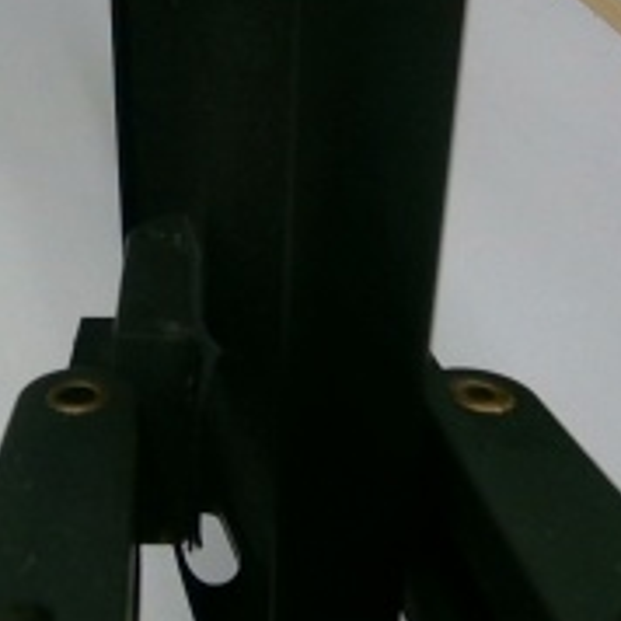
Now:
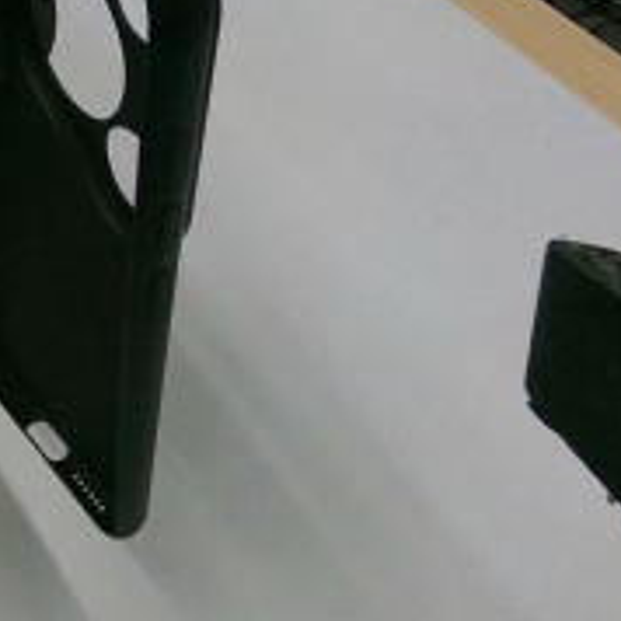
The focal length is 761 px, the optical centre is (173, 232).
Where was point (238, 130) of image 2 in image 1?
hidden
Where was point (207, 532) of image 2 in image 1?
hidden
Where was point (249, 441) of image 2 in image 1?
hidden
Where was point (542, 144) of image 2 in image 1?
out of view
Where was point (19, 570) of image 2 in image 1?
hidden
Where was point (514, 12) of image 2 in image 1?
out of view
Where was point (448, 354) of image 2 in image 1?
out of view
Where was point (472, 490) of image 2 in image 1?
out of view
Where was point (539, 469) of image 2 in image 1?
out of view
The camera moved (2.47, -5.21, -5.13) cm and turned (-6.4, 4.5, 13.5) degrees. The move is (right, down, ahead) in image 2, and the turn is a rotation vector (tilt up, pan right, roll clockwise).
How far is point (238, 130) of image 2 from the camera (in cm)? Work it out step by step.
Same point in image 1: hidden, so can't triangulate
Estimated depth ~ 36.9 cm
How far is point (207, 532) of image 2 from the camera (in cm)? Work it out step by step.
Same point in image 1: hidden, so can't triangulate
Estimated depth ~ 24.4 cm
